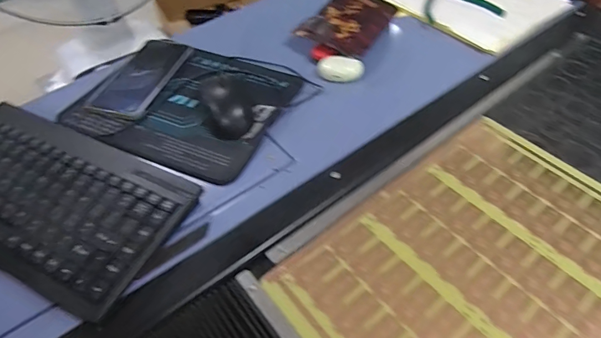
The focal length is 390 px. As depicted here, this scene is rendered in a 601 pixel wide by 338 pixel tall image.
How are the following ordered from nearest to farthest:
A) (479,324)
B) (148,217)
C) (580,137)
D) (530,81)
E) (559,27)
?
1. (479,324)
2. (148,217)
3. (580,137)
4. (530,81)
5. (559,27)

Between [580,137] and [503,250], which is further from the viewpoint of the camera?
[580,137]

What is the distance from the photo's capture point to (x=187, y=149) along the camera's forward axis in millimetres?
451

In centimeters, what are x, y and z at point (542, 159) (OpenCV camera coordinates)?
(26.8, -1.0, 43.6)

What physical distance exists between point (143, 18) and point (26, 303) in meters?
0.875

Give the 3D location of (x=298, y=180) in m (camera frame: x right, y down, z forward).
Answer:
(-0.003, 0.012, 0.425)

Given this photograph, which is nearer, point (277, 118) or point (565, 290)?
point (565, 290)

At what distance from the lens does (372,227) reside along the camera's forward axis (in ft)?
1.260

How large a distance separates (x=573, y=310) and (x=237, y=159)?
0.344m

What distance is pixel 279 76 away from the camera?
1.781ft

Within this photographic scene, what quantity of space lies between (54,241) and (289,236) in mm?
208

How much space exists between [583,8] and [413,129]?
1.445 ft

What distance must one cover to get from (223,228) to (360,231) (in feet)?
0.436

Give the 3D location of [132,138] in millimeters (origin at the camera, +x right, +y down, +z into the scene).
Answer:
(-195, -36, 455)

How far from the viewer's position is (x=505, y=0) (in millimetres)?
656

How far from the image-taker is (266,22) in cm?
64.8

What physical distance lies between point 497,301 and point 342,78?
35.9 centimetres

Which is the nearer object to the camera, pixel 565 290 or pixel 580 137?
pixel 565 290

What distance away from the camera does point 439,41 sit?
23.34 inches

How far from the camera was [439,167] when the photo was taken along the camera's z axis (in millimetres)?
431

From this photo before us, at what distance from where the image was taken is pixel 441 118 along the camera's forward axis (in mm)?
486

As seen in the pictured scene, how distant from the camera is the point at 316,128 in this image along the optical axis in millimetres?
470

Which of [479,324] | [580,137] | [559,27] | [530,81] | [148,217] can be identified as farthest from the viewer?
[559,27]
